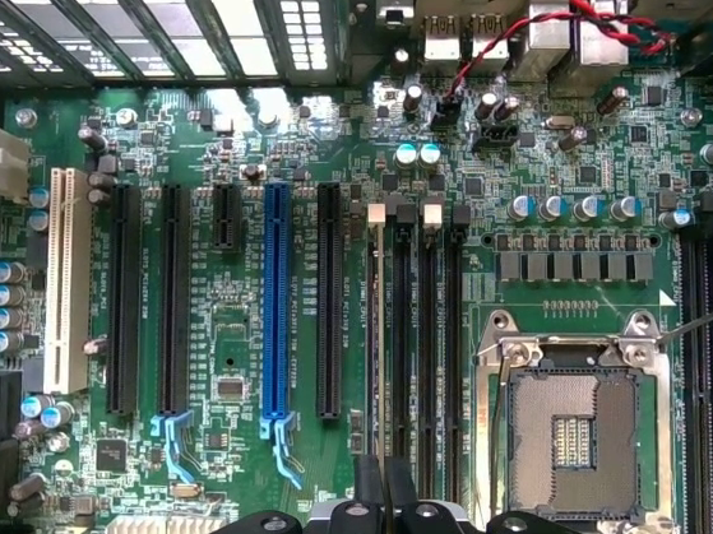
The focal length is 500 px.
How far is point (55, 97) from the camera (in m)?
0.206
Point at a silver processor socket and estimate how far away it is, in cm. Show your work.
Pixel: (570, 437)
Edges: (579, 370), (579, 519)
Size in the image = 519 - 370 = 149 px
Real size ≈ 5.8 cm
Depth = focal length · real size / size in the image = 500 · 5.8 / 149 = 19.5 cm
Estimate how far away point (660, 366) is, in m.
0.195
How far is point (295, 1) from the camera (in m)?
0.149
